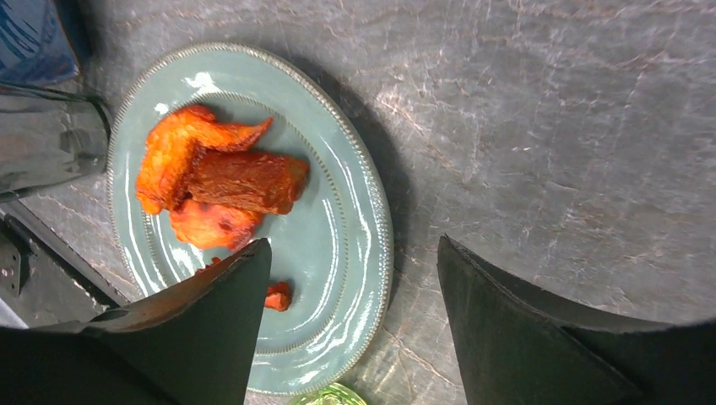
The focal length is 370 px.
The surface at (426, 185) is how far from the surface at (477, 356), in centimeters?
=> 9.9cm
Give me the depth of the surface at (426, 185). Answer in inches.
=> 7.2in
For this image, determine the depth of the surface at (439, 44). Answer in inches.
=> 6.6in
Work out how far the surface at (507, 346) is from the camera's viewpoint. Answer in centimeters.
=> 8.0cm
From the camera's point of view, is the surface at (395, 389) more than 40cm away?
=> No
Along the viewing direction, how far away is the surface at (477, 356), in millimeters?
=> 100mm
